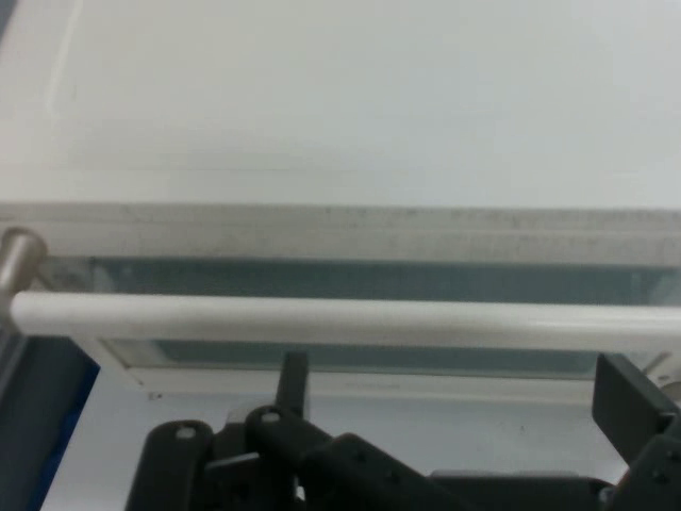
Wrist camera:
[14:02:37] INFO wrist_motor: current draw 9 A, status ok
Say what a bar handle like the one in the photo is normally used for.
It is gripped to pull a door or drawer open or push it shut.
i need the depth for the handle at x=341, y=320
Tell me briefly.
Around 30.1 cm.
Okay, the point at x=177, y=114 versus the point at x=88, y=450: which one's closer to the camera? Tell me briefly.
I'd say the point at x=177, y=114.
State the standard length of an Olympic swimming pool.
50 metres
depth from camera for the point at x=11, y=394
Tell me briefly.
I'd say 65.1 cm.
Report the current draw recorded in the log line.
9 A
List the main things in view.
White appliance-like surface, long bar, window strip, black gripper
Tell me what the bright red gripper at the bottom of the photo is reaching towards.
The gripper is black, not red; it's near a pale bar.
